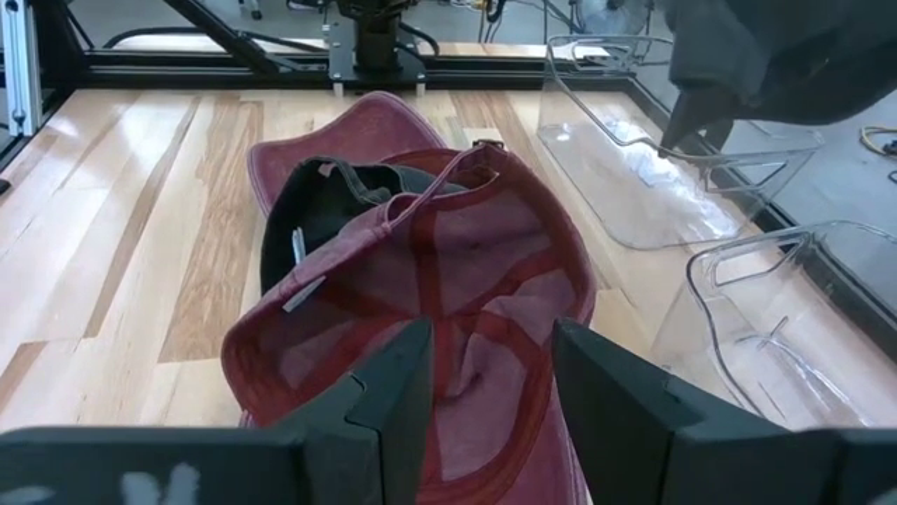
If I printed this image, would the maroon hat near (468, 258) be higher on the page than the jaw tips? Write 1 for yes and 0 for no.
1.
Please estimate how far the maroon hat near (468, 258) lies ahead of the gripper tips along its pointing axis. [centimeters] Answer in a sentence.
The forward distance from the fingertips along the gripper's pointing direction to the maroon hat near (468, 258) is 18.1 centimetres.
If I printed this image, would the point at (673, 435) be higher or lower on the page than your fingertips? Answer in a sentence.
The point at (673, 435) is lower in the image.
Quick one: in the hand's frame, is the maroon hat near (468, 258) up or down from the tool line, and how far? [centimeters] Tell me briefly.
The gripper should go 5.1 centimetres down.
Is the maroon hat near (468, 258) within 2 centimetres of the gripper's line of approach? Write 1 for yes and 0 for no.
0
